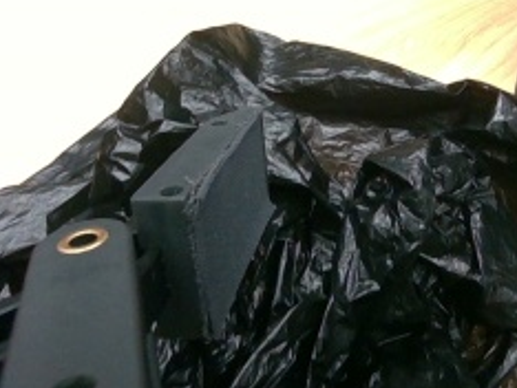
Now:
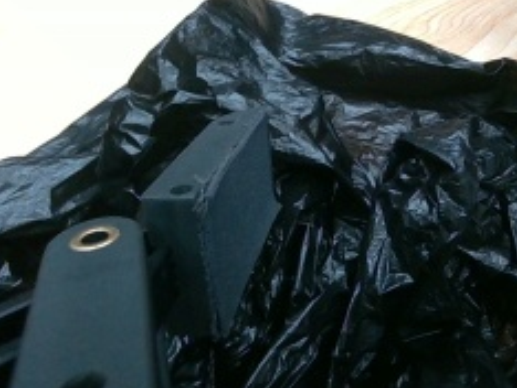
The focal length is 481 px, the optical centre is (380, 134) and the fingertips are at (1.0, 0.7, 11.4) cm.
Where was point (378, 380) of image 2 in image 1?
[354, 380]
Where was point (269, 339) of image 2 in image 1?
[253, 346]
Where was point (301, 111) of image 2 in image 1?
[278, 135]
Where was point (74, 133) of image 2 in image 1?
[66, 160]
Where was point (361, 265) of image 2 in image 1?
[334, 275]
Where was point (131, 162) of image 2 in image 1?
[121, 187]
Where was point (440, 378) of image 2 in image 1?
[409, 376]
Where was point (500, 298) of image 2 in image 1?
[463, 301]
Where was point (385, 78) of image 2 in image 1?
[357, 100]
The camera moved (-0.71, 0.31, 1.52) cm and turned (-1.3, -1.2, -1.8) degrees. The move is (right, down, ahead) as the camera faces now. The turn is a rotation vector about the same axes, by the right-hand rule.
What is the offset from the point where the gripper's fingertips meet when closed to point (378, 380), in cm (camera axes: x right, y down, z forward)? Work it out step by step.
In image 1: (354, 380)
Lens distortion: small
Corrected for the turn = (354, 380) rotated by (1.3, 1.2, 1.8) degrees = (357, 365)
Disparity in x = 357 − 378 = -21 px
Pixels from centre = 357 − 380 = -23 px
Depth = (focal length × move right − pixels from centre × move ahead) ÷ disparity = (481 × (-0.71) − (-23) × 1.52) ÷ (-21) = (-341.51 − (-34.96)) ÷ (-21) = -306.55 ÷ (-21) = 14.6 cm
Right of the camera = (x − centre x) × depth ÷ focal length = (378 − 380) × 14.6 ÷ 481 = -0.1 cm
Down from the camera = (y − centre y) × depth ÷ focal length = (380 − 134) × 14.6 ÷ 481 = 7.5 cm
From the fingertips = (right, down, depth) − fingertips = (-0.1, 7.5, 14.6) − (1.0, 0.7, 11.4) = (-1.1, 6.8, 3.2) cm
Would closing now pinch that exact spot? no
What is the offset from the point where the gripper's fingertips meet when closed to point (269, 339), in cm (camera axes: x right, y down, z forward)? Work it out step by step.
In image 1: (253, 346)
Lens distortion: small
Corrected for the turn = (253, 346) rotated by (1.3, 1.2, 1.8) degrees = (259, 328)
Disparity in y = 328 − 339 = -11 px
Pixels from centre = 328 − 134 = 194 px
Depth = (focal length × move down − pixels from centre × move ahead) ÷ disparity = (481 × 0.31 − 194 × 1.52) ÷ (-11) = (149.11 − 294.88) ÷ (-11) = -145.77 ÷ (-11) = 13.3 cm
Right of the camera = (x − centre x) × depth ÷ focal length = (269 − 380) × 13.3 ÷ 481 = -3.1 cm
Down from the camera = (y − centre y) × depth ÷ focal length = (339 − 134) × 13.3 ÷ 481 = 5.7 cm
From the fingertips = (right, down, depth) − fingertips = (-3.1, 5.7, 13.3) − (1.0, 0.7, 11.4) = (-4.1, 5.0, 1.9) cm
Would closing now pinch that exact spot? no
